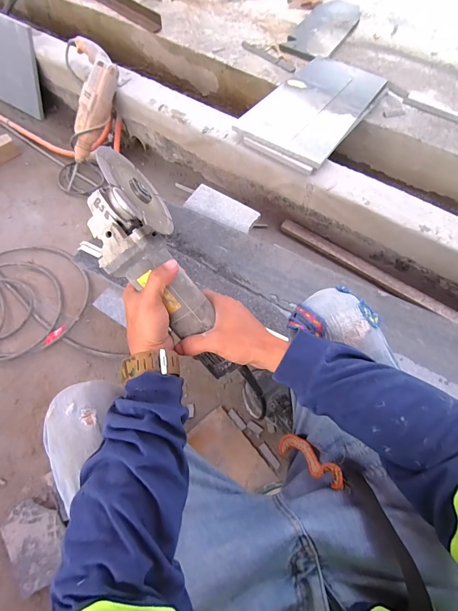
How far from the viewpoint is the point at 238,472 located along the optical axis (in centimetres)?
78.7

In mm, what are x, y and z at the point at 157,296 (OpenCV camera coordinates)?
(-78, -10, 350)

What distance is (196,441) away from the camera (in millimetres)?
812

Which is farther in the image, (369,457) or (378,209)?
(378,209)

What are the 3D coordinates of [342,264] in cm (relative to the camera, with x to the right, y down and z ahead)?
(36.3, -13.1, 101.9)

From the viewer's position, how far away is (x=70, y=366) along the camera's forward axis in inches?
35.50

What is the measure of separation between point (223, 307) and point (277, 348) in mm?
83

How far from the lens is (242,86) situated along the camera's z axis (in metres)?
1.24

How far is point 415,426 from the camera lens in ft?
1.04

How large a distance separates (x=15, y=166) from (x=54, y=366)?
2.650 feet

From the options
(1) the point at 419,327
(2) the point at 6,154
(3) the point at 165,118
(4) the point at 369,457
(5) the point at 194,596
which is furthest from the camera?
(2) the point at 6,154

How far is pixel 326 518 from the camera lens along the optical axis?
33.2 centimetres

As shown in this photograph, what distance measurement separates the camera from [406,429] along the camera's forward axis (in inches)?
12.63

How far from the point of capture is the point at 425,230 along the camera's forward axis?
84.4 centimetres

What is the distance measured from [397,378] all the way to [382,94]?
117.3 cm

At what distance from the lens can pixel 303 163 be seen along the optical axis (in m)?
0.90

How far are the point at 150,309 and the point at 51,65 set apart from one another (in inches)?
50.84

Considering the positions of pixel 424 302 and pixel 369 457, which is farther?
pixel 424 302

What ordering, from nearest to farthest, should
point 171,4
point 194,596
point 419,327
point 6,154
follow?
point 194,596 < point 419,327 < point 6,154 < point 171,4

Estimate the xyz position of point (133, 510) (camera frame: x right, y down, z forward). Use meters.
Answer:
(-0.085, 0.182, 0.287)

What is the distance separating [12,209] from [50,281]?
13.54 inches

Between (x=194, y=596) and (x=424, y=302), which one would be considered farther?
(x=424, y=302)

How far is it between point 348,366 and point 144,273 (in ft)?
0.81
